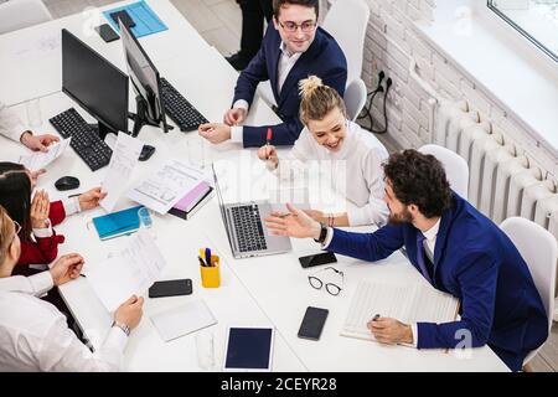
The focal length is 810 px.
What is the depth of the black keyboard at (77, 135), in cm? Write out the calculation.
Edges: (61, 112), (107, 165)
True size across the view ≈ 31.0 cm
Apparent size = √((107 - 61)² + (165 - 112)²) = 70 px
Depth = focal length · true size / apparent size = 810 · 31.0 / 70 = 358.7 cm
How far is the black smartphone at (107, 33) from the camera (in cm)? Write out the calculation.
Edges: (99, 25), (114, 41)
True size across the view ≈ 11.5 cm
Apparent size = √((114 - 99)² + (41 - 25)²) = 22 px
Depth = focal length · true size / apparent size = 810 · 11.5 / 22 = 423.4 cm
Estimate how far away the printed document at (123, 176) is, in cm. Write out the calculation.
Edges: (131, 136), (108, 212)
True size across the view ≈ 30.9 cm
Apparent size = √((131 - 108)² + (212 - 136)²) = 79 px
Depth = focal length · true size / apparent size = 810 · 30.9 / 79 = 316.8 cm
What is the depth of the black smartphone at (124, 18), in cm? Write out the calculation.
Edges: (110, 14), (135, 25)
True size across the view ≈ 14.7 cm
Apparent size = √((135 - 110)² + (25 - 14)²) = 27 px
Depth = focal length · true size / apparent size = 810 · 14.7 / 27 = 441.0 cm
